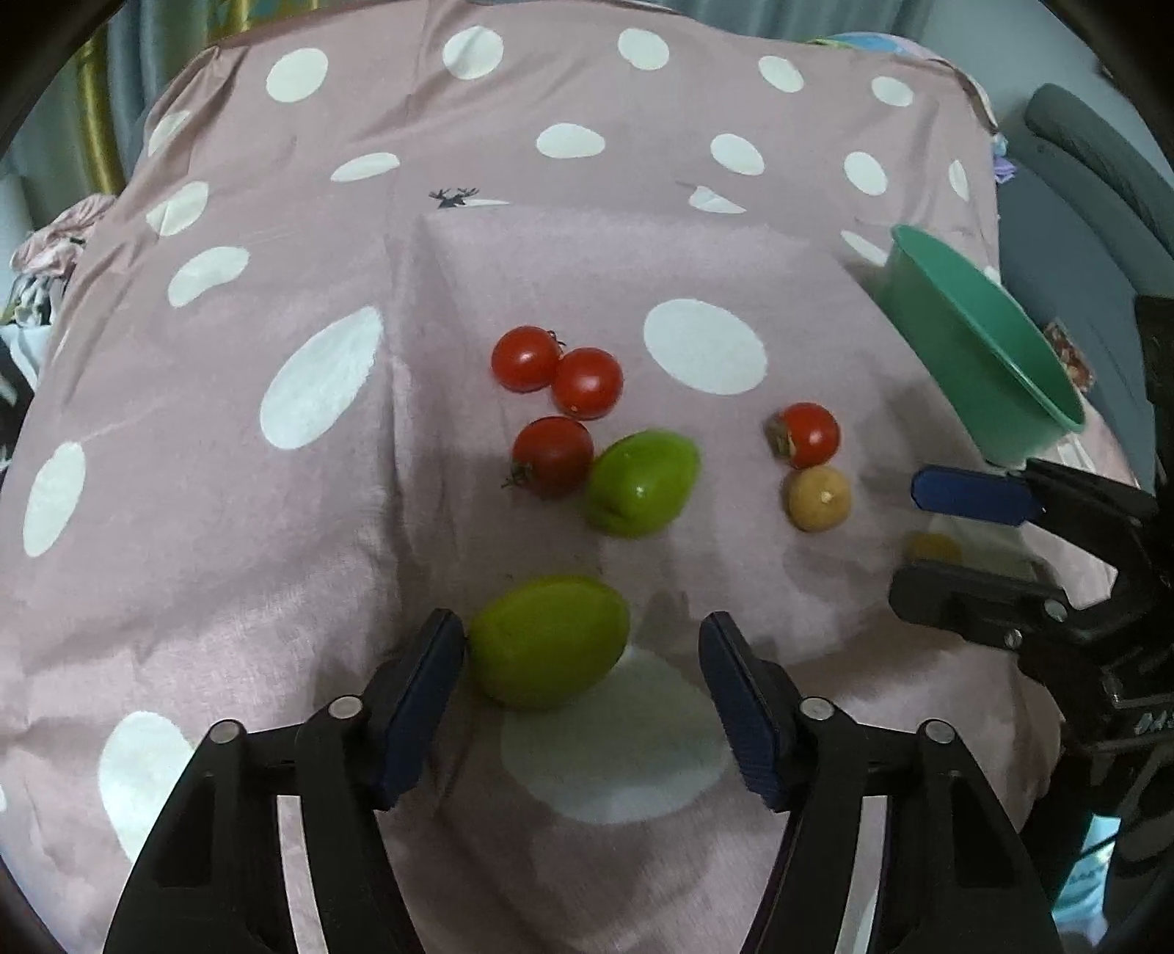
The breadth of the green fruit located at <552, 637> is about two inches.
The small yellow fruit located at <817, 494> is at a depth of six inches.
